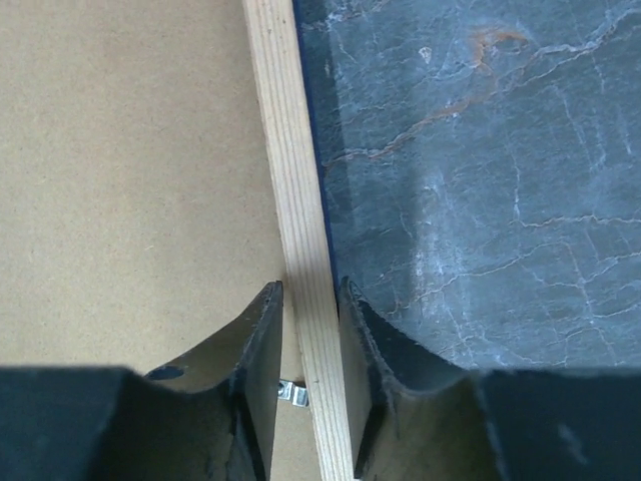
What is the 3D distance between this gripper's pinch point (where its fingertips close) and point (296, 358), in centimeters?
2.9

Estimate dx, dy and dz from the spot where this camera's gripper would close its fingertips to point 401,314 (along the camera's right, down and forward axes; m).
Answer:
(0.034, 0.010, 0.014)

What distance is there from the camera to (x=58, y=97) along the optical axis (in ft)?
0.50

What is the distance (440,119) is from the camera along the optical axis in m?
0.15

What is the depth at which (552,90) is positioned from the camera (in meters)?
0.14

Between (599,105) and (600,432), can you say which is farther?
(599,105)

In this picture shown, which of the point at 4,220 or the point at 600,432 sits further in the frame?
the point at 4,220

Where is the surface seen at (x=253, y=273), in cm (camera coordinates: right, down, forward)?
(-2.4, 1.2, 15.8)

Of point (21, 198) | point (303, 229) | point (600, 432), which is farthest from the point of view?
point (21, 198)

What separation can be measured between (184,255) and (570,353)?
0.15 metres

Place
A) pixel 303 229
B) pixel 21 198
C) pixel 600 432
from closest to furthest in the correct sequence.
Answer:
pixel 600 432 < pixel 303 229 < pixel 21 198

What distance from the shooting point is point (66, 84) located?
15.1 centimetres

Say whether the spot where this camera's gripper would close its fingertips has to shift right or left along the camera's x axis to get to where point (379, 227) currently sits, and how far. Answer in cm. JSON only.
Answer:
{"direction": "right", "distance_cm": 2.5}

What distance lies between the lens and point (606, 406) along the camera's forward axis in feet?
0.10

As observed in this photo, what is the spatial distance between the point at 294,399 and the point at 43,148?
0.431ft

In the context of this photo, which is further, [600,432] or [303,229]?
[303,229]

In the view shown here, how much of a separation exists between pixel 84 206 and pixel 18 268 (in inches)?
1.58

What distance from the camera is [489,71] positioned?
0.14 m

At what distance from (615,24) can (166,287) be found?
17.5 cm

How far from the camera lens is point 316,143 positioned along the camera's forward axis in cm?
15.2

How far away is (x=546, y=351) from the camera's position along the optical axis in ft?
0.52

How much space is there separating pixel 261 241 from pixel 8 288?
0.346ft

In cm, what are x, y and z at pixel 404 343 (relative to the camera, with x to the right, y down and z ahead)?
(1.8, 2.2, 9.1)

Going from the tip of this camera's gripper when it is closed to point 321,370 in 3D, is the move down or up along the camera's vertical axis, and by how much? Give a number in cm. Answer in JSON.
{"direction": "down", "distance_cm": 2.7}

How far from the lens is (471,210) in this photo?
0.502ft

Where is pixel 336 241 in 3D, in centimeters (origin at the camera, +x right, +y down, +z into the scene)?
(0.6, 0.0, 16.1)

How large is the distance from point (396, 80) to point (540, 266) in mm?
82
